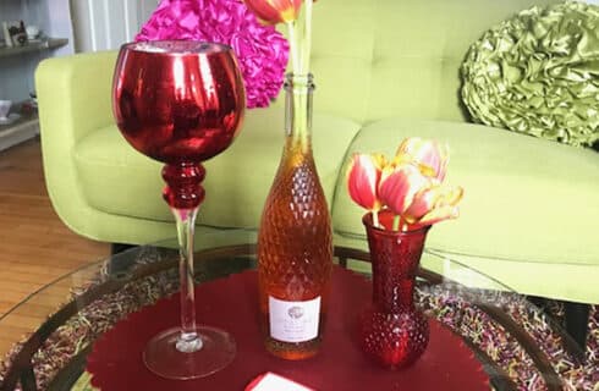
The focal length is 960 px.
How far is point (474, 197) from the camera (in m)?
1.67
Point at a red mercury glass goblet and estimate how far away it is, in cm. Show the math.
Pixel: (181, 136)
Endpoints: (176, 40), (191, 378)
Size in the image = √((191 − 176)² + (378 − 40)²) = 338 px
Actual size ≈ 36.2 cm
Distance from the camera = focal length × actual size / size in the image = 960 × 36.2 / 338 = 102.8 cm
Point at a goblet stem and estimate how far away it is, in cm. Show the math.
Pixel: (187, 280)
Endpoints: (185, 209), (188, 352)
Size in the image = √((188 − 185)² + (352 − 209)²) = 143 px
Actual size ≈ 17.1 cm
Distance from the camera = focal length × actual size / size in the image = 960 × 17.1 / 143 = 114.8 cm
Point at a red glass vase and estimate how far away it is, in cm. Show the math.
Pixel: (393, 296)
Endpoints: (389, 211), (394, 368)
Size in the image = √((394 − 389)² + (368 − 211)²) = 157 px
Actual size ≈ 17.8 cm
Distance from the camera = focal length × actual size / size in the image = 960 × 17.8 / 157 = 108.8 cm
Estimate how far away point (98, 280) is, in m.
1.40
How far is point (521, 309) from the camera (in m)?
1.36
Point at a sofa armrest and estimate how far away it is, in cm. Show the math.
Pixel: (70, 125)
Endpoints: (65, 222), (80, 54)
Size in the image = √((80 − 65)² + (222 − 54)²) = 169 px
Actual size ≈ 33.2 cm
Distance from the camera = focal length × actual size / size in the image = 960 × 33.2 / 169 = 188.6 cm
